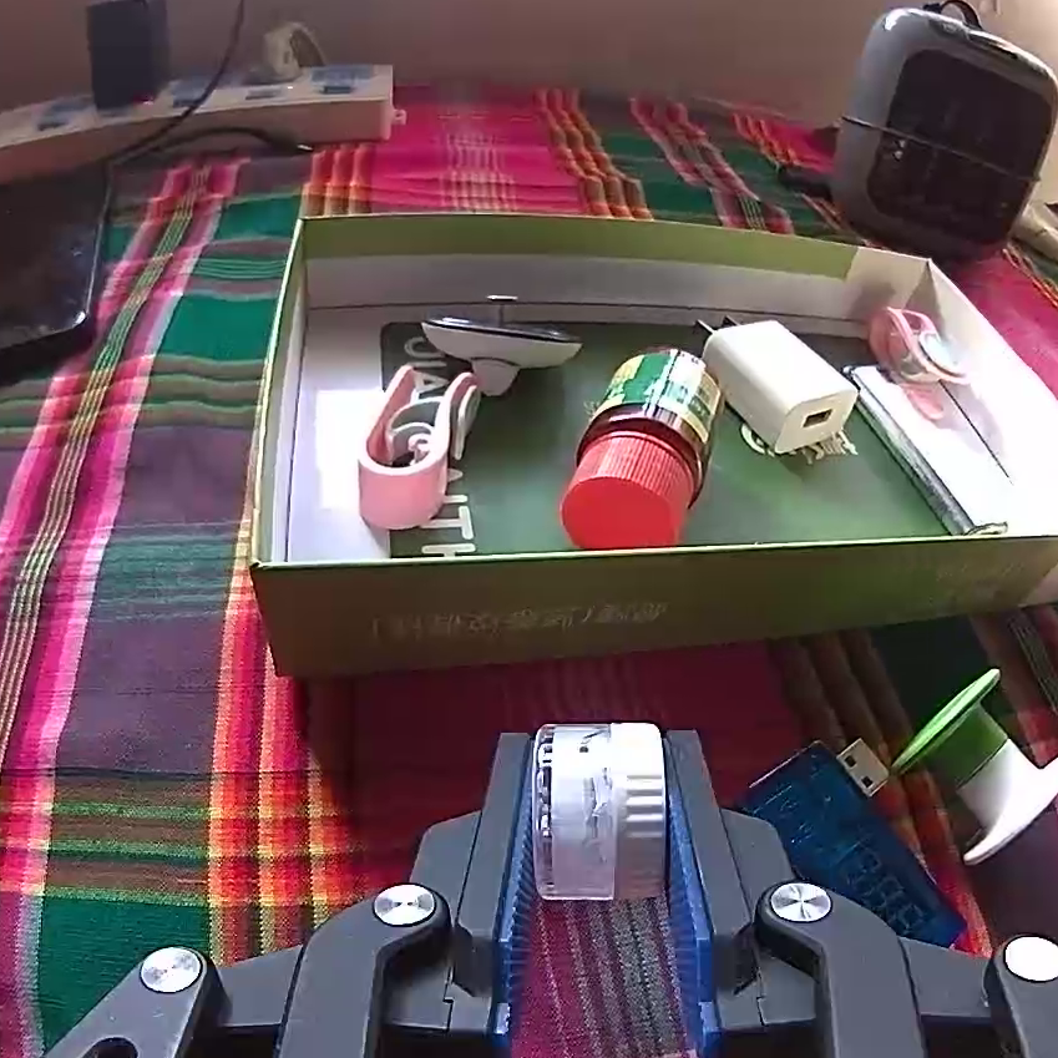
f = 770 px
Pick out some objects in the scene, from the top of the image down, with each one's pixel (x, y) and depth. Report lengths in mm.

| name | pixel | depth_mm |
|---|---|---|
| pink plastic clip | [907, 343] | 259 |
| white suction hook | [495, 353] | 206 |
| white charger adapter | [791, 398] | 216 |
| pink plastic clip | [410, 447] | 181 |
| bottle with red cap | [643, 449] | 172 |
| blue USB device | [816, 801] | 143 |

